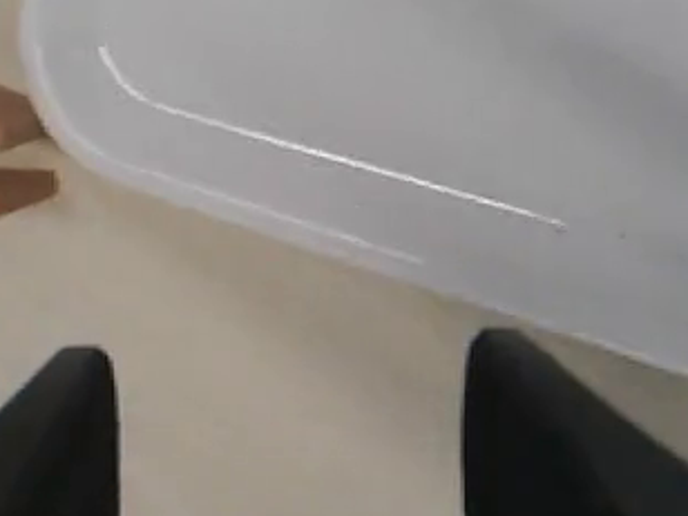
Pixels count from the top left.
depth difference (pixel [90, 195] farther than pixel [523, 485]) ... 15.6cm
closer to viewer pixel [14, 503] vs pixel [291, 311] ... pixel [14, 503]
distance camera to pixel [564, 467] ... 9.1cm
